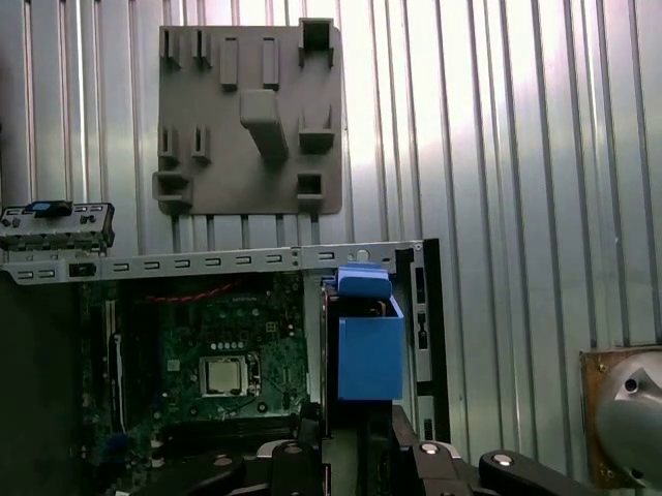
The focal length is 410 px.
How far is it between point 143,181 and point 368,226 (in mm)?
263

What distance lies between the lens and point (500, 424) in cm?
47.0

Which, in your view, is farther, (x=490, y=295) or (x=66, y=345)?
(x=490, y=295)

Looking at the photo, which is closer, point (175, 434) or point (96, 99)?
point (175, 434)

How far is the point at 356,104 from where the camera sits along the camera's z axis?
476 mm

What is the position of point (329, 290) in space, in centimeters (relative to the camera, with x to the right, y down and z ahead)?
(-0.1, 1.3, 13.6)

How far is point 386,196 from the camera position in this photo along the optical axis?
0.473 m

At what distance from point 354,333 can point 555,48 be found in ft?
1.717

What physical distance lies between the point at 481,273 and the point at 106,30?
0.519 m

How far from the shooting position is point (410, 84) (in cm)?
47.9

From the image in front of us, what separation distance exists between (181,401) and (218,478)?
0.385 metres

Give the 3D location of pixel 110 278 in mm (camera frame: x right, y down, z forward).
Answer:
(-158, 18, 291)

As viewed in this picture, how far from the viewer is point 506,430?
0.470 m

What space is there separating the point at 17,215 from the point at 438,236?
1.336 feet

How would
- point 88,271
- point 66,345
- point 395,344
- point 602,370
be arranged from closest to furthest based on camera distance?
point 395,344, point 88,271, point 66,345, point 602,370

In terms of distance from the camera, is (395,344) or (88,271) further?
(88,271)

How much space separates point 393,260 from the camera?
0.299 metres

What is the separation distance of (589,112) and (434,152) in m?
0.194

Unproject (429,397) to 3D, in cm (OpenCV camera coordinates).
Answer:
(7.2, 10.6, 29.9)

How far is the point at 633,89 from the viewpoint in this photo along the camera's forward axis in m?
0.486

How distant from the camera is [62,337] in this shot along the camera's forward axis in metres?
0.411

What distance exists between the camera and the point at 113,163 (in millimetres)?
464

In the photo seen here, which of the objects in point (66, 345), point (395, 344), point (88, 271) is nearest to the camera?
point (395, 344)
